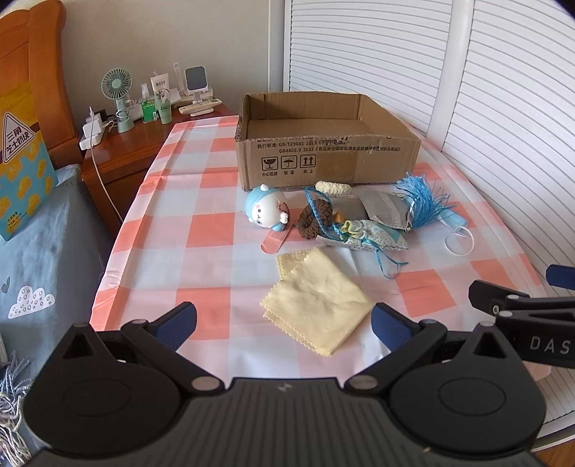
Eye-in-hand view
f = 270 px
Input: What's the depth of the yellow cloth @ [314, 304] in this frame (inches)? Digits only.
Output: 9.1
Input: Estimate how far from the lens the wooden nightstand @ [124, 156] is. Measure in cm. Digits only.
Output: 55.9
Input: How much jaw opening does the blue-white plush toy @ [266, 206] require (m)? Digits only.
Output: 0.048
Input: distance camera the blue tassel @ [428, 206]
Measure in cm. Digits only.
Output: 28.3
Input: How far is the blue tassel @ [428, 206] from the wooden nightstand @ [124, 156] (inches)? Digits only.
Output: 25.7
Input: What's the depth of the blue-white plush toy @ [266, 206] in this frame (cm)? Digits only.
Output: 27.3
